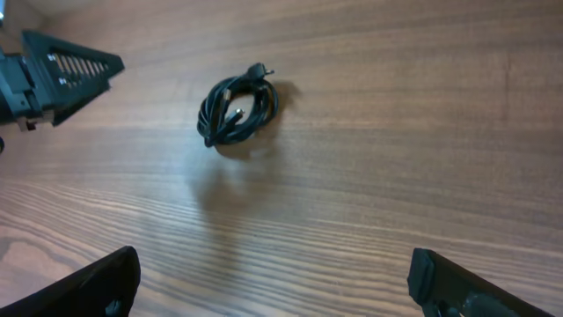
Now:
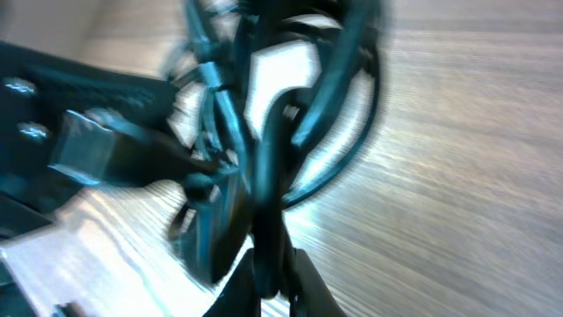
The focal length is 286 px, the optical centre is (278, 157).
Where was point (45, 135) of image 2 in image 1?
moved
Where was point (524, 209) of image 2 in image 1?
[307, 127]
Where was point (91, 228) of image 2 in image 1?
[18, 249]
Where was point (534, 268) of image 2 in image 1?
[314, 156]
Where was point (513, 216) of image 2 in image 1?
[303, 133]
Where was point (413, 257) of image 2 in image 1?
[257, 174]
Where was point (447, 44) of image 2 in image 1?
[263, 50]
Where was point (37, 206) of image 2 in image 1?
moved
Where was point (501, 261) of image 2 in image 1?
[300, 159]
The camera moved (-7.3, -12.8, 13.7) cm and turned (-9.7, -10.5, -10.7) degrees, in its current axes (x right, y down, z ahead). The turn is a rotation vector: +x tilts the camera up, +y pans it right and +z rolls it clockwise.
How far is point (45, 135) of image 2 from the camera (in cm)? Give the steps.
Same point in image 1: it moved, so can't triangulate
Depth by eye: about 11.1 cm
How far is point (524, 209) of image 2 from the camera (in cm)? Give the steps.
Same point in image 1: (307, 127)
Lens distortion: small
With the camera's turn undone = (307, 127) rotated by (9.7, 10.5, 10.7) degrees = (373, 86)
Parallax in x = 373 - 524 = -151 px
Pixels from centre = 373 - 278 = 95 px
Depth = (focal length * move right - pixels from centre * move ahead) / parallax = (286 * (-7.3) - 95 * 13.7) / (-151) = (-2087.8 - 1301.5) / (-151) = -3389.3 / (-151) = 22.4 cm
